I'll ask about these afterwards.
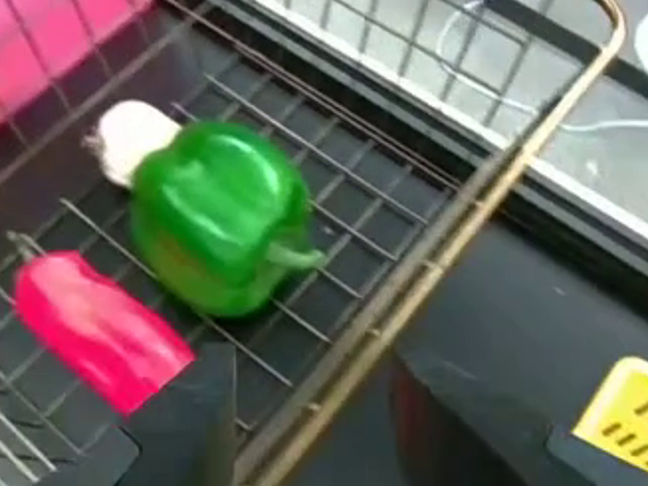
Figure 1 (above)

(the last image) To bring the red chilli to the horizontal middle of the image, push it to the right.
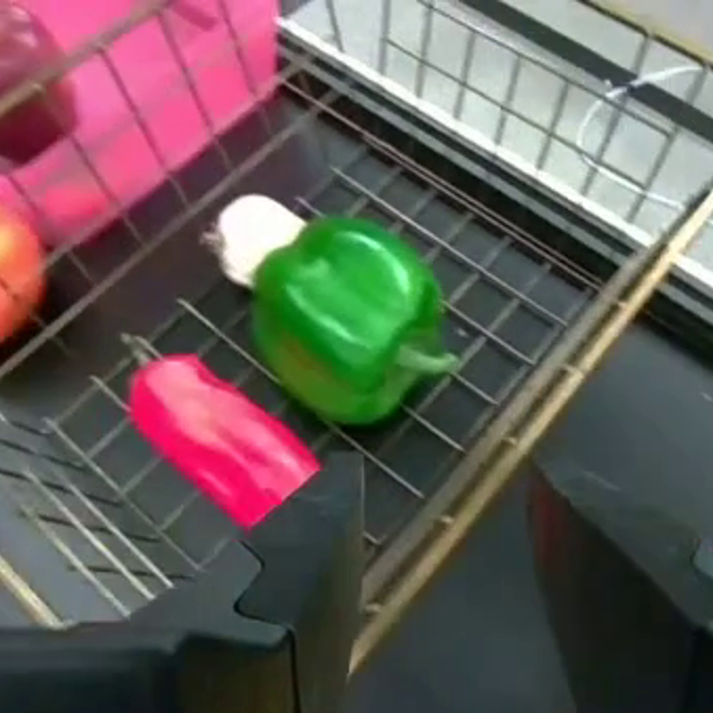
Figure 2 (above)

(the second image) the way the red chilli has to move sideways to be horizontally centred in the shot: right.
